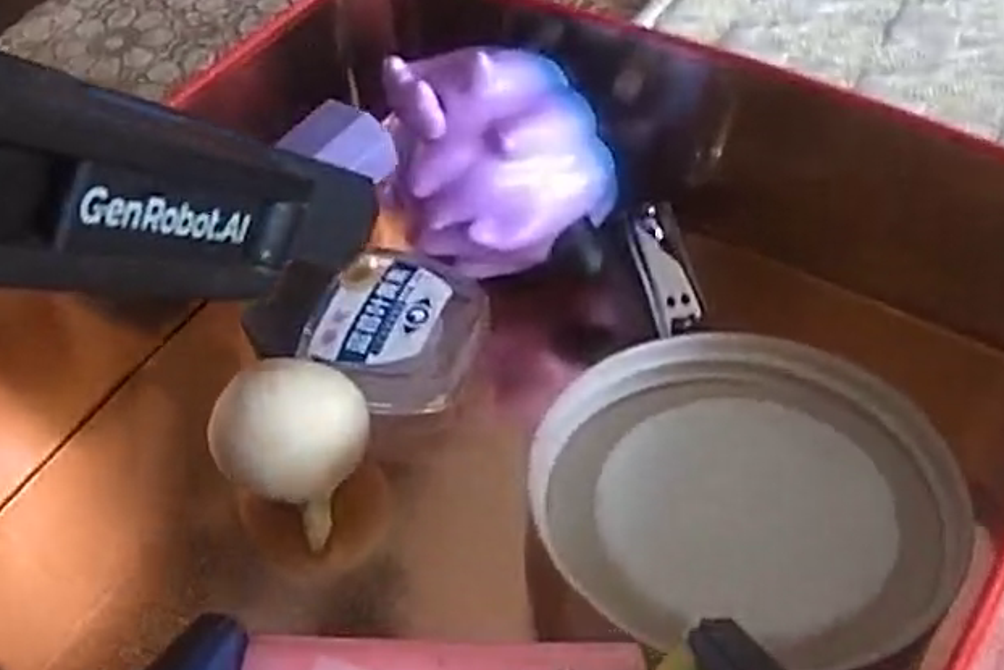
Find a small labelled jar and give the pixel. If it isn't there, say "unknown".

(375,320)

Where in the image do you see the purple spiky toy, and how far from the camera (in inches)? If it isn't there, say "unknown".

(501,167), 9 in

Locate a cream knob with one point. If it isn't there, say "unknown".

(286,428)

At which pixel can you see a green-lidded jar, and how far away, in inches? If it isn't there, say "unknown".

unknown

